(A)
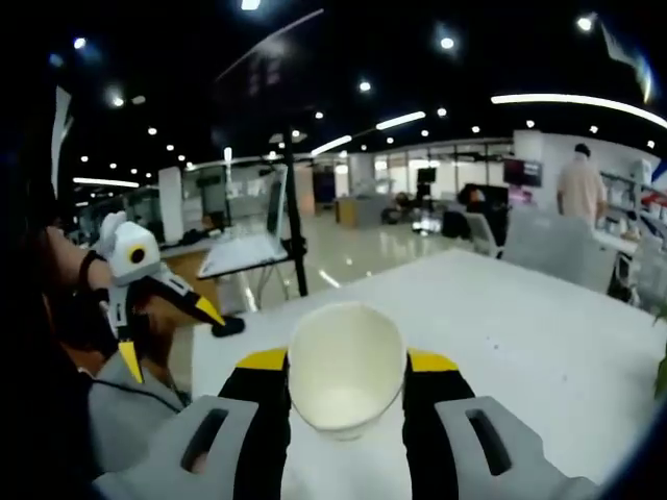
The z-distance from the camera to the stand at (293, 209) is 73 cm.
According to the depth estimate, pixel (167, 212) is 456 cm from the camera.
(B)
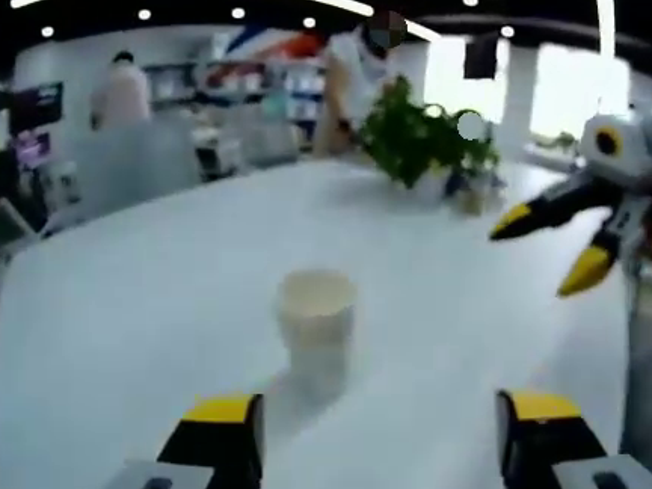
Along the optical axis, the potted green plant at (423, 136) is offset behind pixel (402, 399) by 41 cm.
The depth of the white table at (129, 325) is 39 cm.
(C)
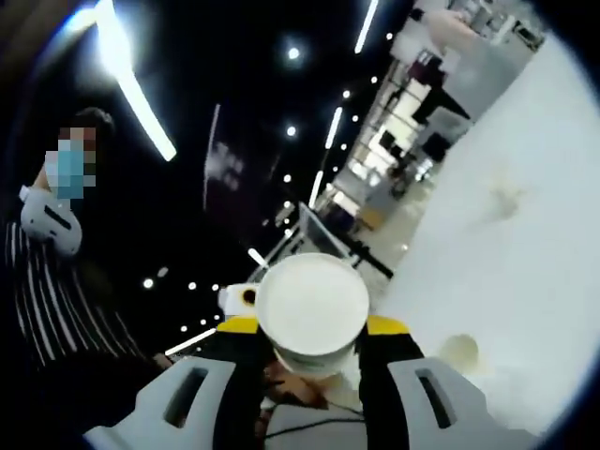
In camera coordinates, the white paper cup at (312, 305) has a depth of 9 cm.
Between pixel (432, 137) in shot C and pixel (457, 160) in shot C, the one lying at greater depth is pixel (432, 137) in shot C.
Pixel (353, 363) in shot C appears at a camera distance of 42 cm.
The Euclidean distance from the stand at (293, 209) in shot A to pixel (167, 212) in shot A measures 612 cm.
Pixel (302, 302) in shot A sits 65 cm from the camera.
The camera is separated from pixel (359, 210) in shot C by 522 cm.
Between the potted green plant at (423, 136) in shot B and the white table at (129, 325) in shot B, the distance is 71 cm.
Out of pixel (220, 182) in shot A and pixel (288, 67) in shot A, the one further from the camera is pixel (220, 182) in shot A.
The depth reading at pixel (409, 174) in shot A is 523 cm.
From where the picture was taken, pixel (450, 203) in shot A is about 439 cm away.
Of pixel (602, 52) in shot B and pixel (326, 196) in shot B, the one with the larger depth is pixel (602, 52) in shot B.
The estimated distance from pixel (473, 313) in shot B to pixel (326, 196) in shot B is 58 cm.
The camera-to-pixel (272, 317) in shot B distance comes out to 42 cm.
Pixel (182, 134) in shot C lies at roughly 194 cm from the camera.
